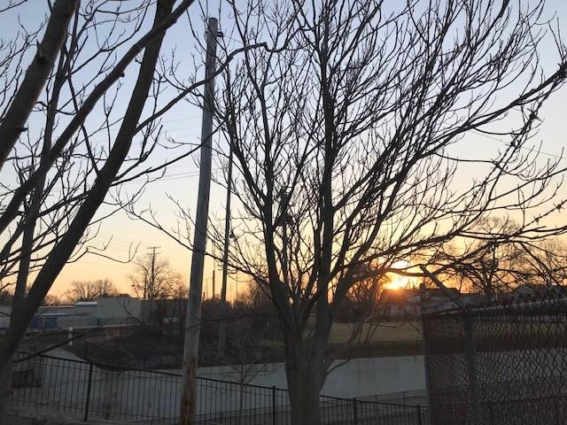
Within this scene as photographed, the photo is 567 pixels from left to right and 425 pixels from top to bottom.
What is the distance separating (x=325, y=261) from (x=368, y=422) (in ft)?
52.9

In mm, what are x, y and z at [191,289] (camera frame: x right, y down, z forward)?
(-1258, 1064, 7207)

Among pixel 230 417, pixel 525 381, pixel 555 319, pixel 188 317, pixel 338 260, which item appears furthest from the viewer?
pixel 230 417

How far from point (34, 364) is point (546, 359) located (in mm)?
13816

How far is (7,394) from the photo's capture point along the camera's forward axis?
5.42 ft

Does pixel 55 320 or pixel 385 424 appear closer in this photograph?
pixel 385 424

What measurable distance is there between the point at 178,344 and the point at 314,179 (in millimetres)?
21169

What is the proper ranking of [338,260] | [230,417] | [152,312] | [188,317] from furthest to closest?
[152,312] → [230,417] → [188,317] → [338,260]

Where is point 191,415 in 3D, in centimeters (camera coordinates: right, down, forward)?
(-123, 274, 707)

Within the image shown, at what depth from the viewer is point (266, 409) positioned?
17484 mm

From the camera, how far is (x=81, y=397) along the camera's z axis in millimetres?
15375

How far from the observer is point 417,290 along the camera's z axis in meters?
5.63

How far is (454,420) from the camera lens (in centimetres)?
429

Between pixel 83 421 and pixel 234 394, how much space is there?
36.7ft

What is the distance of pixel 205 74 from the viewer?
4.58 m

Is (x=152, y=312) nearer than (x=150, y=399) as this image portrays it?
No

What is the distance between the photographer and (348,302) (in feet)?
18.0

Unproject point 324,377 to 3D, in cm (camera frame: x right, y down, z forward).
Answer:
(33, 134, 425)

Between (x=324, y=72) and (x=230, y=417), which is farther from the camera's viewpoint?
(x=230, y=417)

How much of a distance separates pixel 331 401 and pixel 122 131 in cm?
1674

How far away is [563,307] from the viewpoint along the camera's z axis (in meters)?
2.54

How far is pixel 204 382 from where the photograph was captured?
58.2ft

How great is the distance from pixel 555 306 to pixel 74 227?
2.29 metres
